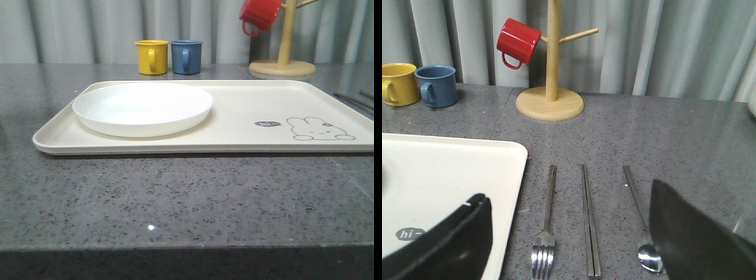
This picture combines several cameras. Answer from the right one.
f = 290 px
axial distance tip to the tray seen at (452,175): 271 mm.
gripper aim correction toward the fork seen at (546,232): Left 29 mm, down 161 mm.
the spoon seen at (650,257) height off gripper centerline, wrist view: Down 174 mm.
the tray seen at (452,175) left/right of gripper: Left.
